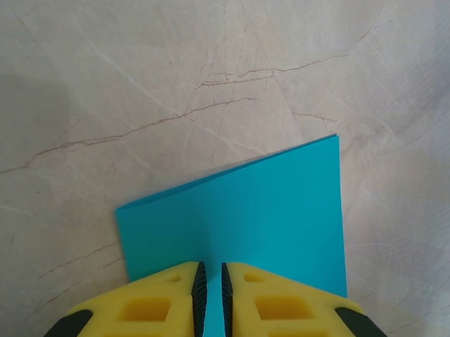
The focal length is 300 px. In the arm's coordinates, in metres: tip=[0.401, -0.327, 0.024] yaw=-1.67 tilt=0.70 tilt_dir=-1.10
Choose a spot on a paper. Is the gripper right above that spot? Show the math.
Paper: pixel (260, 208)
Going straight down, the gripper lands at: (206, 274)
Error right in the image ≈ 0.022 m
Error up in the image ≈ 0.018 m
Image right, in the arm's axes = (cos(yaw), sin(yaw)) = (cos(-1.67), sin(-1.67)) = (-0.099, -0.995)
Image up, in the arm's axes = (-sin(yaw), cos(yaw)) = (0.995, -0.099)
Move = error right × image right + error up × image up = 0.022 × (-0.099, -0.995) + 0.018 × (0.995, -0.099) = (0.016, -0.024) m
Goal = tip + move = (0.401, -0.327) + (0.016, -0.024) = (0.417, -0.351) m
Length of the move = √(0.016² + (-0.024)²) = 0.029 m
Lined up (within 0.02 m)? 0.029 ≥ 0.02, so no
